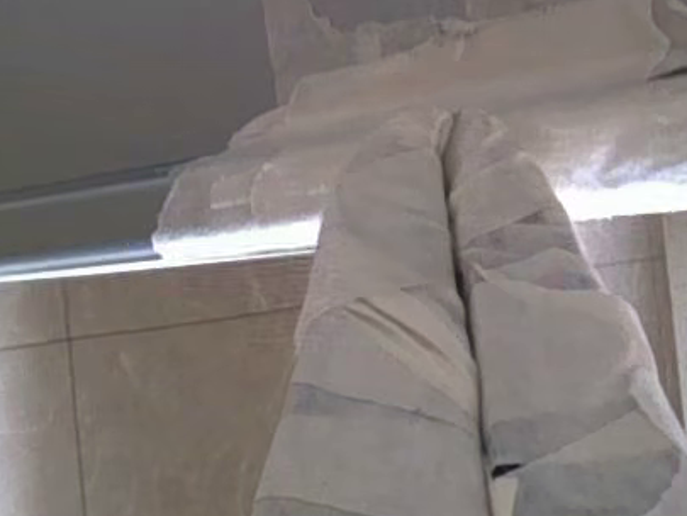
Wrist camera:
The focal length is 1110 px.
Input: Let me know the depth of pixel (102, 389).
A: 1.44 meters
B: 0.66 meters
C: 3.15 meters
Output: A: 1.44 meters
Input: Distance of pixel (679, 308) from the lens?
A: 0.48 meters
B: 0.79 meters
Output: B: 0.79 meters
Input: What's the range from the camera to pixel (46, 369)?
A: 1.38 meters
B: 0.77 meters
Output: A: 1.38 meters
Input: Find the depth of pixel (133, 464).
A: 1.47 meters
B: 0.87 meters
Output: A: 1.47 meters
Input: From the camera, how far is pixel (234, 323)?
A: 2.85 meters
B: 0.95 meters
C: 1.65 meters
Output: C: 1.65 meters
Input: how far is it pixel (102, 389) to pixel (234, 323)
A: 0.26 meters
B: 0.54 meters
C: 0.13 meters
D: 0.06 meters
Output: A: 0.26 meters
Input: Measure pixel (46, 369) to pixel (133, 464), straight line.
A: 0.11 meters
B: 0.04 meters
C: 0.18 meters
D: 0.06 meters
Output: C: 0.18 meters
